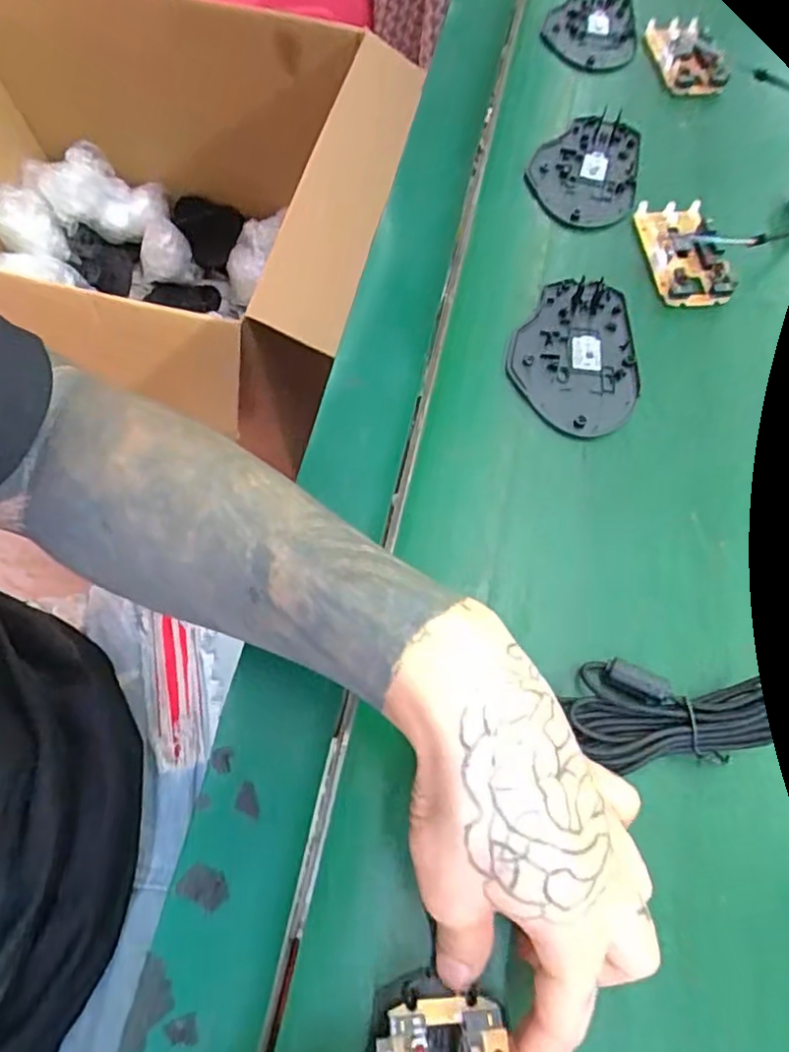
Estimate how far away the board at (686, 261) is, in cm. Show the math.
Endpoints: (669, 202), (706, 308)
Physical size ≈ 7.2 cm
Apparent size = √((706 − 669)² + (308 − 202)²) = 112 px
Focal length ≈ 630 px
Distance = focal length × physical size ÷ apparent size = 630 × 7.2 ÷ 112 = 40.5 cm
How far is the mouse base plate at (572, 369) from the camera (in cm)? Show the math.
Endpoints: (583, 277), (582, 440)
Physical size ≈ 9.7 cm
Apparent size = √((583 − 582)² + (440 − 277)²) = 163 px
Distance = focal length × physical size ÷ apparent size = 630 × 9.7 ÷ 163 = 37.5 cm
